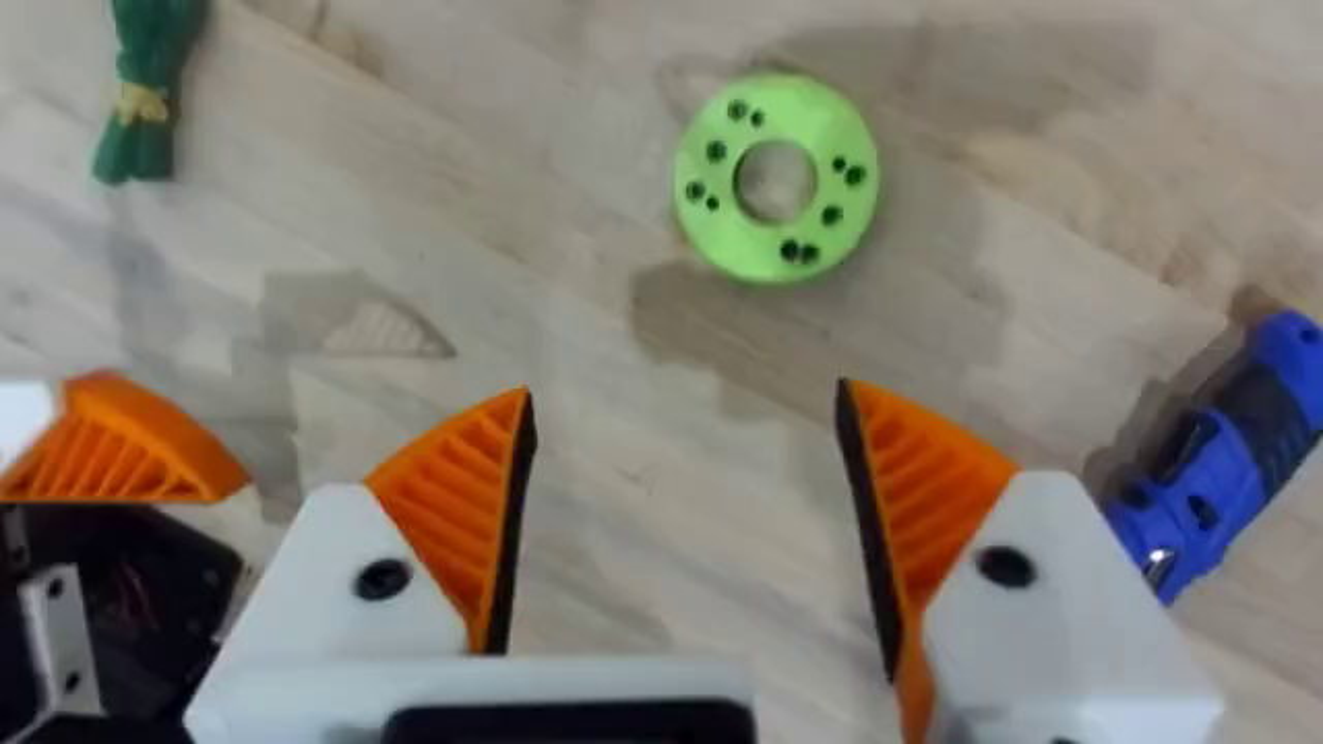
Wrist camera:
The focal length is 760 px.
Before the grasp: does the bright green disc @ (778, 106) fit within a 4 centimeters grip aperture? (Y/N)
N.
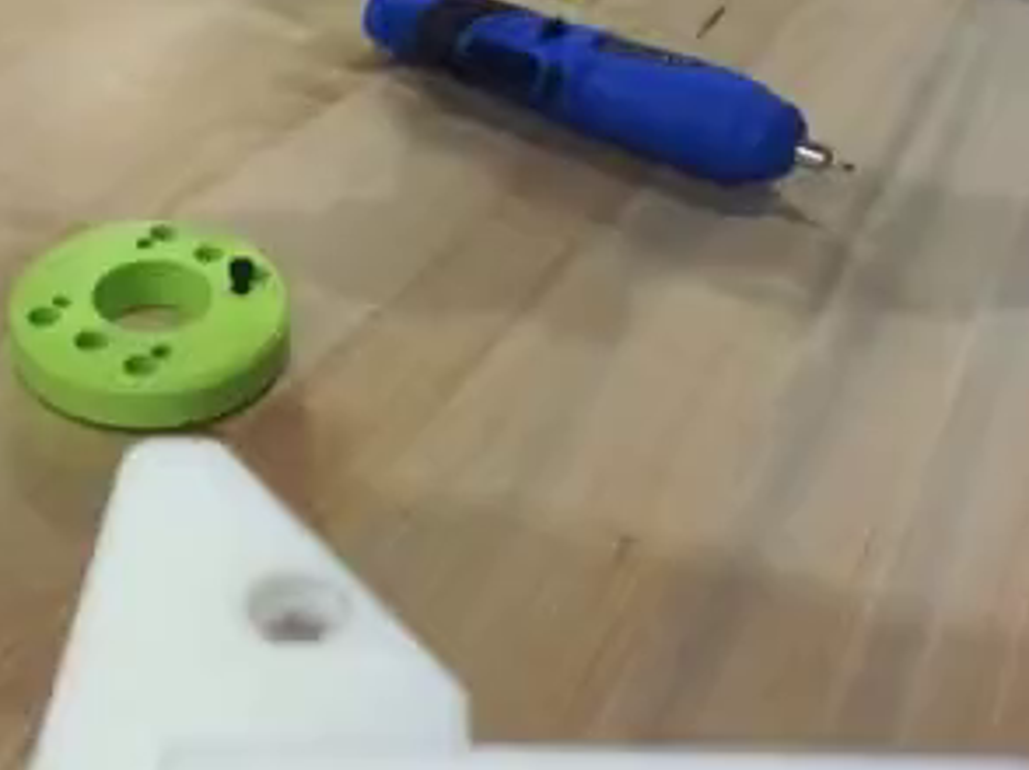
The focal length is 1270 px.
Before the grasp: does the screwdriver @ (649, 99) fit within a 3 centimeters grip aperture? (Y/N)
N.
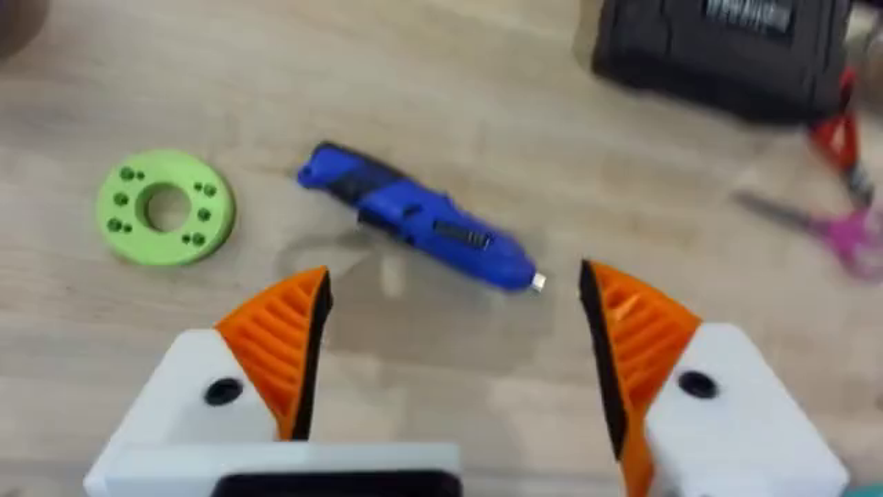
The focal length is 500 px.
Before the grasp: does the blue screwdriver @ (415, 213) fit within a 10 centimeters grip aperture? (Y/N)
Y.
